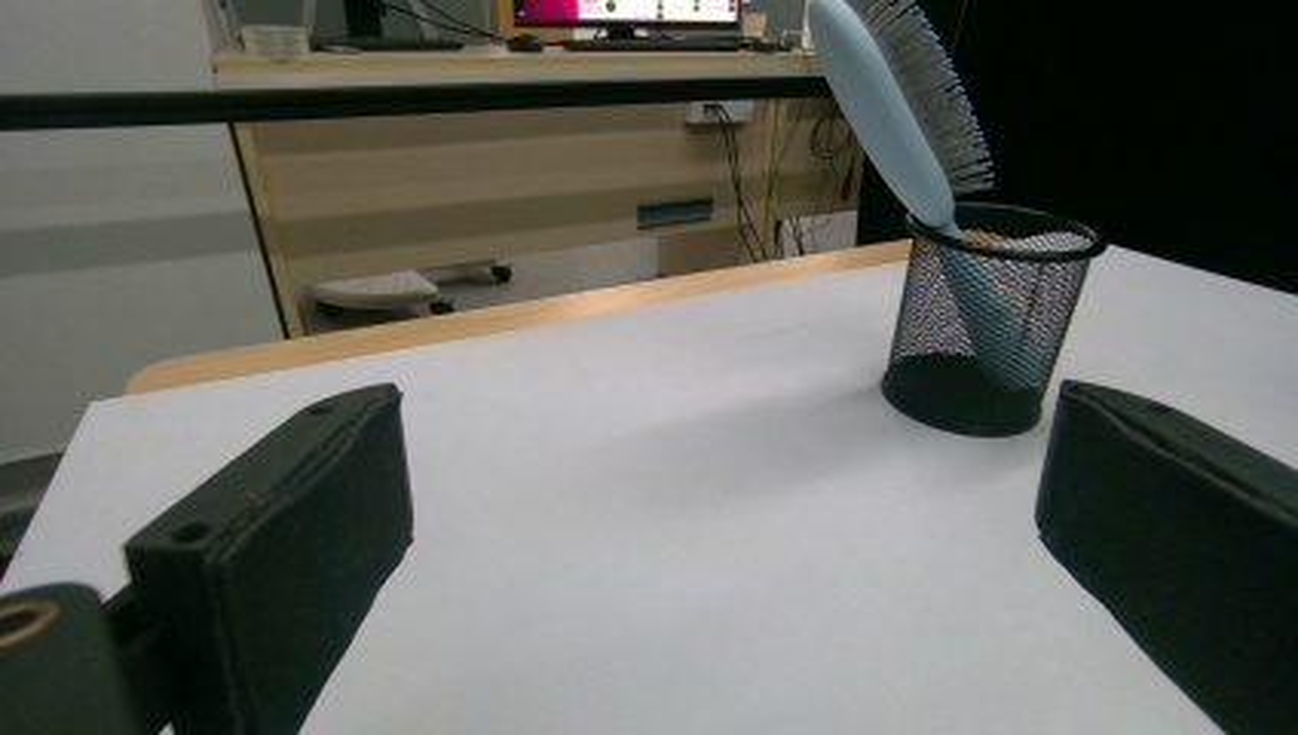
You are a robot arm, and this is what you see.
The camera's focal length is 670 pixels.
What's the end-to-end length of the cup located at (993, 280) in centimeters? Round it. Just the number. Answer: 13
